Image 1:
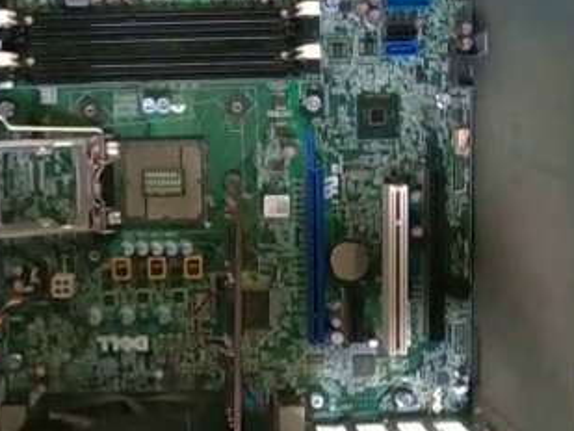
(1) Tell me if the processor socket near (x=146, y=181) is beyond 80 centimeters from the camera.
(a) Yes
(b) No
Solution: b
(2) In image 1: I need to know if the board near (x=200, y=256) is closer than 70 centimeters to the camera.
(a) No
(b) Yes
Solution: b
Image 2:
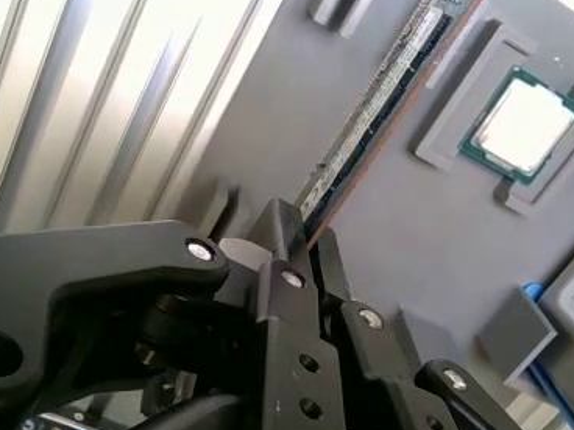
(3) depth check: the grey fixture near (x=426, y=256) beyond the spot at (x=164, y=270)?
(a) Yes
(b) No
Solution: a
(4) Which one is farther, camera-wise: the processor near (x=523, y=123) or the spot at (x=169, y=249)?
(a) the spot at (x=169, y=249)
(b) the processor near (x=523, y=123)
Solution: b
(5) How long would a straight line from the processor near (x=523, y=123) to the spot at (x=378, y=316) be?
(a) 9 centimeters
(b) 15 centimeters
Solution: b
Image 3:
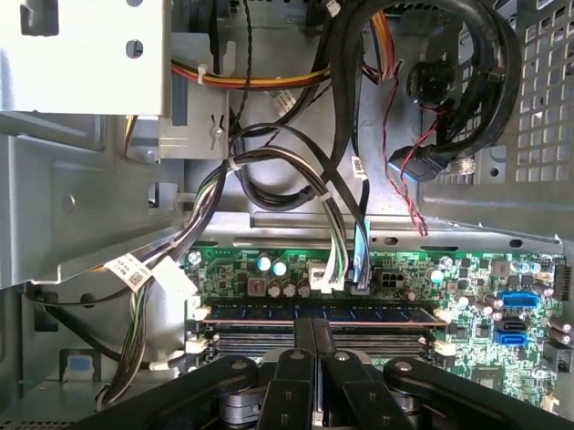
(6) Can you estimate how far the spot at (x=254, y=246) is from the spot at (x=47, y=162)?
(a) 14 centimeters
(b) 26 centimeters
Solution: a
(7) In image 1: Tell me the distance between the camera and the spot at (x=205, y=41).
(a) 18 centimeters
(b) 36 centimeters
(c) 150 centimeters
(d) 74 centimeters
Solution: b
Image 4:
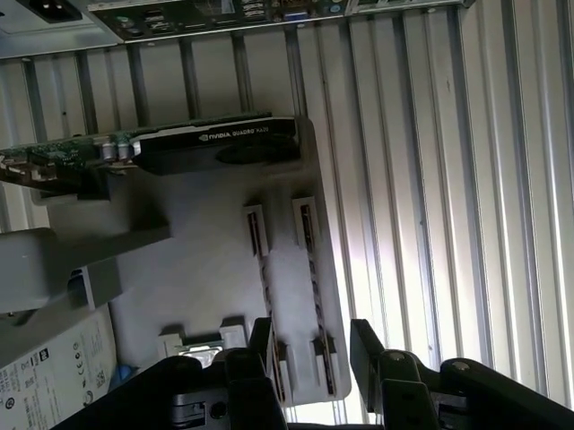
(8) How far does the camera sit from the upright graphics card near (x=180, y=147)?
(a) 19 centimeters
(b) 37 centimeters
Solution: a
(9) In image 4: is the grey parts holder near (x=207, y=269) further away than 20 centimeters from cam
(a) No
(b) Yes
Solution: b
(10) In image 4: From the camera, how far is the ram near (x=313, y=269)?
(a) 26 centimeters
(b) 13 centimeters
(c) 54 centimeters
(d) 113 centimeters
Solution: a
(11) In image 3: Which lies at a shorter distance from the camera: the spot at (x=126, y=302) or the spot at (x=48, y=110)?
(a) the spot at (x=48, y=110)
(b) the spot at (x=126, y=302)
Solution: a
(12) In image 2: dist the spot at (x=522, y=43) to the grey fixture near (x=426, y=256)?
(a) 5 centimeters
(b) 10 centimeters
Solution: b
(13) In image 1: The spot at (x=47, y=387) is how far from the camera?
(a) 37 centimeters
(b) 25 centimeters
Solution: a
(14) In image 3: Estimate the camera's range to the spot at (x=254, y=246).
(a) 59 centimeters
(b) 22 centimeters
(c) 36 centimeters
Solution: b
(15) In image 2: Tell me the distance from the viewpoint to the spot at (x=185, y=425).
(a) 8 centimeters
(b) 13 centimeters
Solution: a
